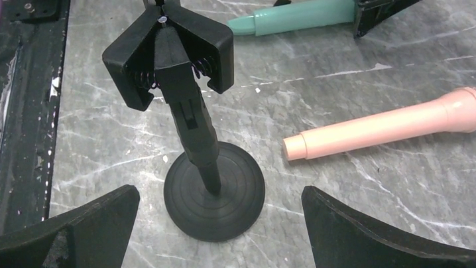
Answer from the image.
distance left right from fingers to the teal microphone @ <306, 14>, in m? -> Roughly 0.10 metres to the right.
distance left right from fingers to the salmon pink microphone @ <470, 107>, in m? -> Roughly 0.26 metres to the right.
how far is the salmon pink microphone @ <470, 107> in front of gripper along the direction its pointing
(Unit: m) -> The salmon pink microphone @ <470, 107>: 0.15 metres.
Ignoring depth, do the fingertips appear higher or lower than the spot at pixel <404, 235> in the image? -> The fingertips are higher in the image.
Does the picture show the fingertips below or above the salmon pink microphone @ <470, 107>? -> In the picture, the fingertips are below the salmon pink microphone @ <470, 107>.
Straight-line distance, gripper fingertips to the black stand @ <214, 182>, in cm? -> I'd put it at 12 centimetres.
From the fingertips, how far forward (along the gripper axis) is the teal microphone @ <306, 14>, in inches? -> 12 inches along the approach axis.
